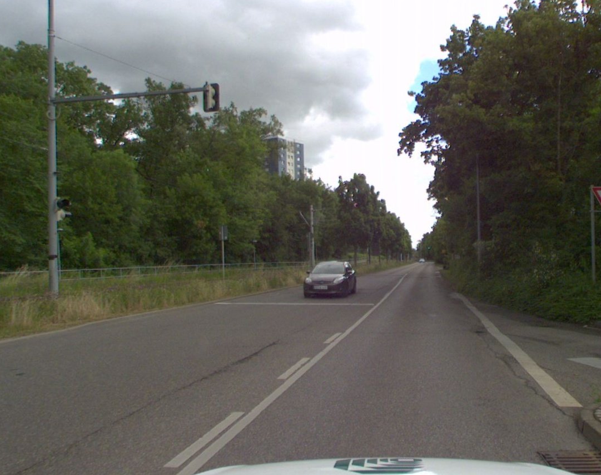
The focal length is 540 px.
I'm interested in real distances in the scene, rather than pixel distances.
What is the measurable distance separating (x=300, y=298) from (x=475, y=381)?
15.7m

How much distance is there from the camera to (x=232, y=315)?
630 inches

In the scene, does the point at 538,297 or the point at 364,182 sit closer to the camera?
the point at 538,297

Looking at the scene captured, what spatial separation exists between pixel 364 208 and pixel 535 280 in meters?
44.2

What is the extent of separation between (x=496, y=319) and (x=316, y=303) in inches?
297

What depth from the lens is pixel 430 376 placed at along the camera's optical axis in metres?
6.95

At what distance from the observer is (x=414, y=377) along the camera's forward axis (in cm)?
683

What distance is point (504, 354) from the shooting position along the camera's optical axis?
828 centimetres

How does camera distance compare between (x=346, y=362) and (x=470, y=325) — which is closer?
(x=346, y=362)

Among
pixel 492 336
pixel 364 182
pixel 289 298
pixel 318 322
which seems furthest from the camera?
pixel 364 182

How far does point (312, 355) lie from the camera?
8665 millimetres

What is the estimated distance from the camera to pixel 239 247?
6359 cm

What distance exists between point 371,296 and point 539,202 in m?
7.90

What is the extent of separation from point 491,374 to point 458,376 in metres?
0.44

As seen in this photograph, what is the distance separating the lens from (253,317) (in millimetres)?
15014

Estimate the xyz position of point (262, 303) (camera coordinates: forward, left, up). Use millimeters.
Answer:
(20071, 1389, -2382)

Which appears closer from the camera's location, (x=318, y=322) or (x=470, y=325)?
(x=470, y=325)

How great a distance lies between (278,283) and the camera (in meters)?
29.5

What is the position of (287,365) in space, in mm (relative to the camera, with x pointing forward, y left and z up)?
(7891, 199, -1842)

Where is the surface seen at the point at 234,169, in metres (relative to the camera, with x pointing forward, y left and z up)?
(61.86, 7.25, 7.41)

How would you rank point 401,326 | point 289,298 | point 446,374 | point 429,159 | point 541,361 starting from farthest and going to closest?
point 429,159 > point 289,298 > point 401,326 > point 541,361 > point 446,374

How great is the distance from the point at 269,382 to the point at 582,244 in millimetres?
11781

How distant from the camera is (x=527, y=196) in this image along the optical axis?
861 inches
